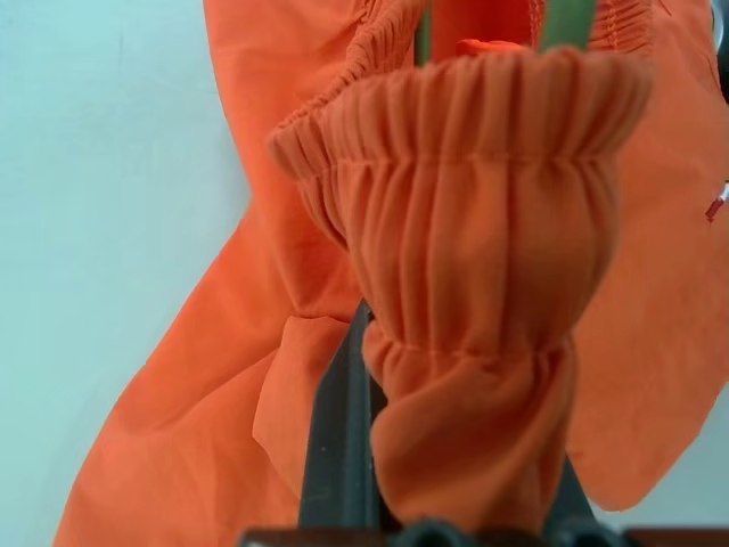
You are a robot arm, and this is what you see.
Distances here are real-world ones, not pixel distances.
Q: how far apart the spot at pixel <488, 441> and the spot at pixel <666, 353>
No need to be exact.
A: 13 centimetres
Q: Need depth of the spot at pixel <488, 441> from the camera. No need to be exact.
A: 7 centimetres
Q: whats closer to the camera the spot at pixel <643, 235> or the spot at pixel <52, 300>
A: the spot at pixel <643, 235>
Q: Determine whether the spot at pixel <600, 339> is located at a distance greater than 26 centimetres from the camera.
A: no
Q: What depth would a depth sensor at the camera report for the spot at pixel <497, 285>? No need to be exact.
A: 7 centimetres
Q: Give the depth of the spot at pixel <666, 353> relative to the camera. No need to be exact.
A: 16 centimetres
Q: depth from camera for the spot at pixel <505, 321>
No need to be exact.
A: 7 centimetres
